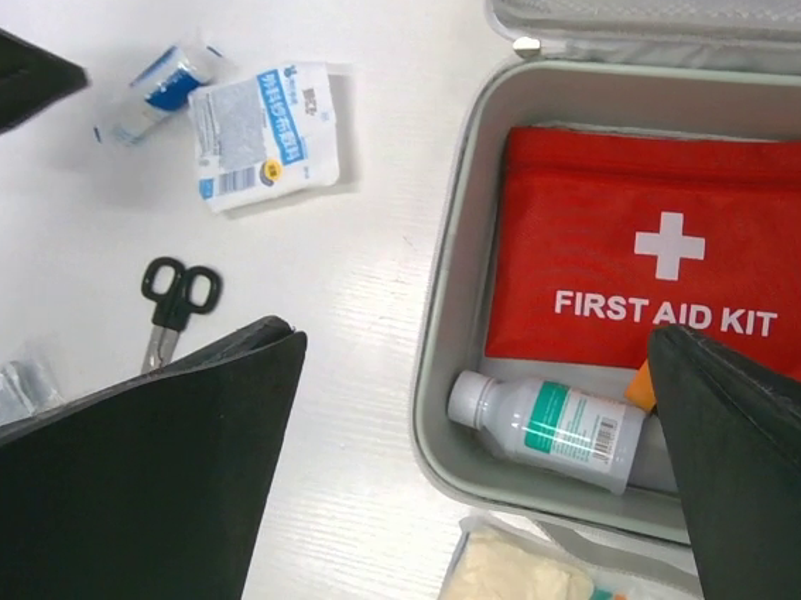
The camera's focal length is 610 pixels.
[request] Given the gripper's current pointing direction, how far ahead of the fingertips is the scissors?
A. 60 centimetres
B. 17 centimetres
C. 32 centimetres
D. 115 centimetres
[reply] B
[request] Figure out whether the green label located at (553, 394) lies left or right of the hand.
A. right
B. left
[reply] A
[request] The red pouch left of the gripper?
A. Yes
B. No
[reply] B
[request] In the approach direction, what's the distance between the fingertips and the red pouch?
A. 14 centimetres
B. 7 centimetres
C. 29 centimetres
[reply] A
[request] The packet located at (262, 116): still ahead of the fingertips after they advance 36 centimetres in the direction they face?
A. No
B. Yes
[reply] A
